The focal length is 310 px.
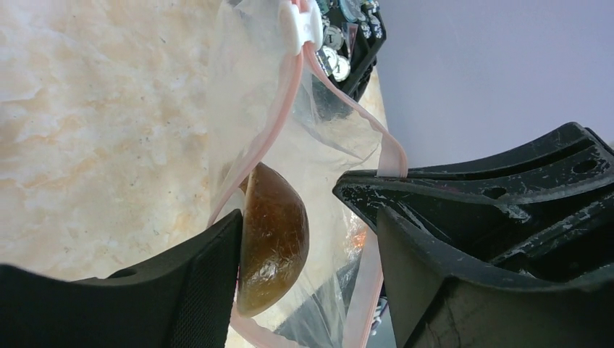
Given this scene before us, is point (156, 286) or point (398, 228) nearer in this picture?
point (156, 286)

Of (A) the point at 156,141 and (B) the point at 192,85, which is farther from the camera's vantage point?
(B) the point at 192,85

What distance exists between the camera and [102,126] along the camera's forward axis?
0.866ft

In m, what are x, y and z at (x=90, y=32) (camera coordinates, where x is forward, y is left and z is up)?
(0.263, 0.188, 0.121)

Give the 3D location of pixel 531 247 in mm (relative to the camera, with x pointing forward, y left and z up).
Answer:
(134, -95, -32)

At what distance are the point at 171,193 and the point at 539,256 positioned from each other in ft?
0.968

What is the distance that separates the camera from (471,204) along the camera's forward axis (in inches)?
5.72

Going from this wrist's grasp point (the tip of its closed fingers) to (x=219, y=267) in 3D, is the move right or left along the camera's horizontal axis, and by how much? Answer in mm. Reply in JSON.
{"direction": "left", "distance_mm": 33}

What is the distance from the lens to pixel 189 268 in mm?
84

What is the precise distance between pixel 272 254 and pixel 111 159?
0.212 m

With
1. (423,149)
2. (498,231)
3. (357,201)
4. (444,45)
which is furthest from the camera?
(423,149)

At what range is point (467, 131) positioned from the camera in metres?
0.711

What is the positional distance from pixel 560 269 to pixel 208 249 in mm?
146

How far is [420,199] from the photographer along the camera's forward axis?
0.522ft

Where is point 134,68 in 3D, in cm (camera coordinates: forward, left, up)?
(29.0, 16.6, 9.8)

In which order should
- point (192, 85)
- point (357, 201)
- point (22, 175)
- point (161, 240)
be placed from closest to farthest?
point (357, 201) → point (22, 175) → point (161, 240) → point (192, 85)

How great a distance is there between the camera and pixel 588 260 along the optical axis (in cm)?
12.7

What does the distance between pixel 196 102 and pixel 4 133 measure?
0.526 feet

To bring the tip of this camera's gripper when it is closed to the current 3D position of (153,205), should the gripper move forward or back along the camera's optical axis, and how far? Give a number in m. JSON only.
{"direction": "forward", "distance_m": 0.144}

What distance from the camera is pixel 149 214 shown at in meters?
0.289

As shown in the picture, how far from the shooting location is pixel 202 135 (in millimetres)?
342

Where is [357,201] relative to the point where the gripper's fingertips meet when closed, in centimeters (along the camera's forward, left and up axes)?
(2.7, -2.5, 0.4)

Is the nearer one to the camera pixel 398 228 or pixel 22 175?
pixel 398 228

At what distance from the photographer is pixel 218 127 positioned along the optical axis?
35.9 centimetres

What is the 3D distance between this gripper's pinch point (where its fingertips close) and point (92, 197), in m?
0.208

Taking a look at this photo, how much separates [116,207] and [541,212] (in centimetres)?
30.0

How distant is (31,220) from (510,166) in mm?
309
